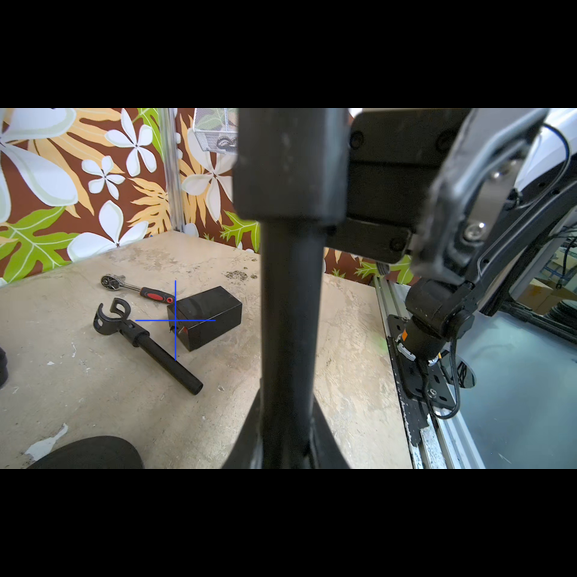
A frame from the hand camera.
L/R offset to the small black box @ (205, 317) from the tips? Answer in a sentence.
The left/right gap between the gripper fingers and the small black box @ (205, 317) measures 5.0 inches left.
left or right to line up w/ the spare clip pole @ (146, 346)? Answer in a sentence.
With the gripper as reference, the spare clip pole @ (146, 346) sits to the left.
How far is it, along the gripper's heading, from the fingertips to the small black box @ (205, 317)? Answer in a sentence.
The along-axis distance from the fingertips to the small black box @ (205, 317) works out to 7.8 inches.
